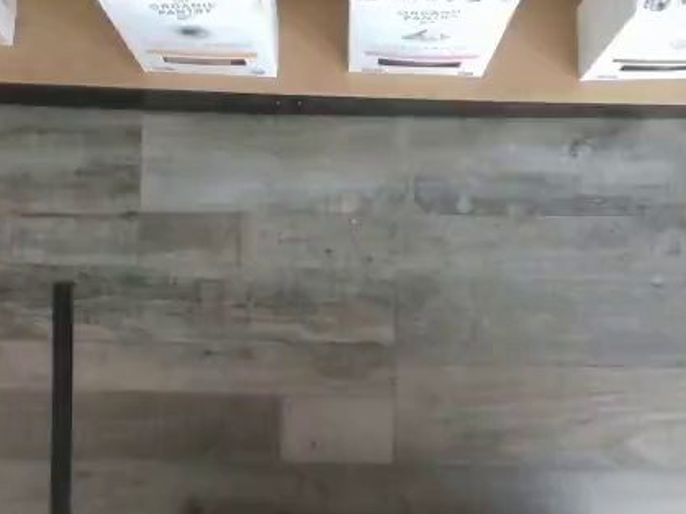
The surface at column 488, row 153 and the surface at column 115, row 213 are 14.3 inches apart.
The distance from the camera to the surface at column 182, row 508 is 35.9 inches.
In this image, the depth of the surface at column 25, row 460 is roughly 36.1 inches.
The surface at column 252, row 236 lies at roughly 37.2 inches from the camera.
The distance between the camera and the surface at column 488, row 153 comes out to 37.7 inches.
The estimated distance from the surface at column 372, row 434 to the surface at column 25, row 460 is 12.9 inches.
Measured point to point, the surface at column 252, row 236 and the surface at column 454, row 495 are 12.2 inches apart.
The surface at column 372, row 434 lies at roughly 36.2 inches from the camera.
